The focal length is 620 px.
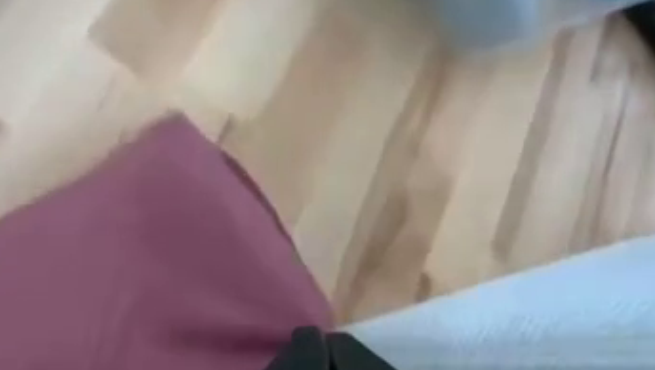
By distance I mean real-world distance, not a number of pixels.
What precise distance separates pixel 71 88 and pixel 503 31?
251 mm

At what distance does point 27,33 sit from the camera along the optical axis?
0.788ft

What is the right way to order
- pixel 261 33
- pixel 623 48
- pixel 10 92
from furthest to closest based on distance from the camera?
pixel 623 48
pixel 261 33
pixel 10 92

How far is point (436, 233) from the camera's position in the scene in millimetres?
359

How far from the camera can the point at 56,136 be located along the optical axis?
0.781 ft

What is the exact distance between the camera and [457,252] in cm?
36.7

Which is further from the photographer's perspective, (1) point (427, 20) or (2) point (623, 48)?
(2) point (623, 48)

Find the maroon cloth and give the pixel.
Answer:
(90, 311)

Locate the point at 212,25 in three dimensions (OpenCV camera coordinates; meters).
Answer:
(-0.055, -0.074, 0.295)

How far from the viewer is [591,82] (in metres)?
0.489

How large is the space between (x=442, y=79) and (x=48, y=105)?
0.770ft

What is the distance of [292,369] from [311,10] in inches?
10.83

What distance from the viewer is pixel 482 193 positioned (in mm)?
391

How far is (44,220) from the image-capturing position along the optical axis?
223 millimetres

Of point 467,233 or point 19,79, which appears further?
point 467,233

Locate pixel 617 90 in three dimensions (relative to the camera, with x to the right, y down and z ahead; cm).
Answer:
(22.3, -7.1, 51.0)

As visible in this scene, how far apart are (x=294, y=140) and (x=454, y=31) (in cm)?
14.5

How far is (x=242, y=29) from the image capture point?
0.305m
